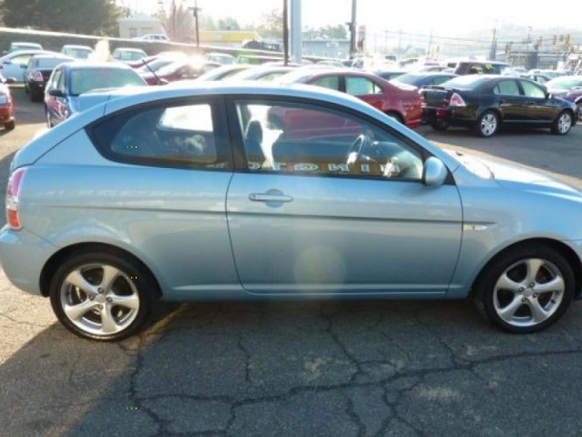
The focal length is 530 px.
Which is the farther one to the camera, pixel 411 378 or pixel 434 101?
pixel 434 101

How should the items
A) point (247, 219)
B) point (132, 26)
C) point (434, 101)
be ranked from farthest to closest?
point (132, 26), point (434, 101), point (247, 219)

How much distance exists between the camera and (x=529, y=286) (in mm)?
3446

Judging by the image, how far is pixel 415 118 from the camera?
39.0 ft

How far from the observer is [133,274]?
330cm

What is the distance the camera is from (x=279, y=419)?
2.66 meters

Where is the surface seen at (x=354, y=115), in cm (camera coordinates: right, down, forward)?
(40, -66, 338)

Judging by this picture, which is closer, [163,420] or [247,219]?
[163,420]

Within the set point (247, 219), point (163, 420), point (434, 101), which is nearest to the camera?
point (163, 420)

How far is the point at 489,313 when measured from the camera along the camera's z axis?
3484 millimetres

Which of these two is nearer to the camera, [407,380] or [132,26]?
[407,380]

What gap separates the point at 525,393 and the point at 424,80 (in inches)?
590

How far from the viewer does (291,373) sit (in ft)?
10.1

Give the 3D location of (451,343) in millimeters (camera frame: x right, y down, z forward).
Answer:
(1040, 811, 3395)

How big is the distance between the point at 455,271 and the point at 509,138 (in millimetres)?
11099

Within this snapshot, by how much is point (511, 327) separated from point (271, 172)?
190cm

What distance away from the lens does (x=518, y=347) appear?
335cm

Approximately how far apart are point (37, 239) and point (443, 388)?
8.31 feet

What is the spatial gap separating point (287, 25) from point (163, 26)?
55.8m

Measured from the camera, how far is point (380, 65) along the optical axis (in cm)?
3012

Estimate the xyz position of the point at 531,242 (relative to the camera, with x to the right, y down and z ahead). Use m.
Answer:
(1.56, 0.15, 3.39)

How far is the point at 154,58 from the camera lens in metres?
22.1

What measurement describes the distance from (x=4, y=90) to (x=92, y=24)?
143 ft
